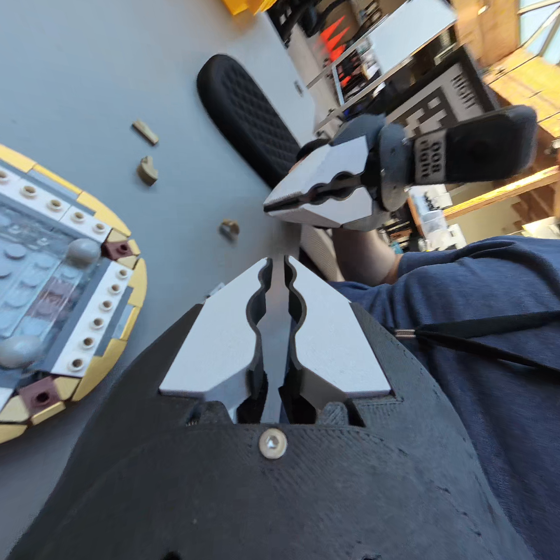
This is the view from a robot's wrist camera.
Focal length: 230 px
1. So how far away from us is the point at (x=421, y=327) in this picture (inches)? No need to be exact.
8 in
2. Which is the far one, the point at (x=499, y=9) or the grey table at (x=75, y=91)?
the point at (x=499, y=9)
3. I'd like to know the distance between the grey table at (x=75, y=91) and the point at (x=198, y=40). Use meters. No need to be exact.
0.19 m
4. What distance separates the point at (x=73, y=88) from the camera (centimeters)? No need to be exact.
13 cm
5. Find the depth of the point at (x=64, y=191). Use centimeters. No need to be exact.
10 cm
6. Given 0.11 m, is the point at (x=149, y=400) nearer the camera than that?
yes
